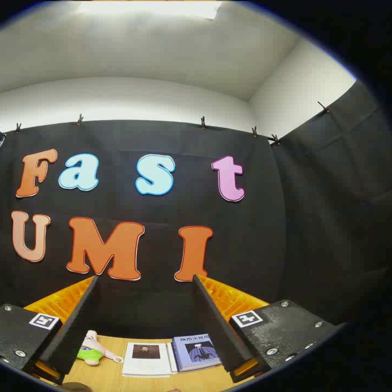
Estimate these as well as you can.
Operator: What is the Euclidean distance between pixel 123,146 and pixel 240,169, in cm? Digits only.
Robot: 73.7
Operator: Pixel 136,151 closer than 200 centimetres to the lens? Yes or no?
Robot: Yes.
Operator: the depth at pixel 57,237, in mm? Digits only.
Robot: 661
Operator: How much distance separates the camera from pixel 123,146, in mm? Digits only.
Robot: 929
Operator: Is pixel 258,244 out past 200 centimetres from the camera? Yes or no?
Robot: No.
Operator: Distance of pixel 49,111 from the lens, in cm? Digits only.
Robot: 94.9
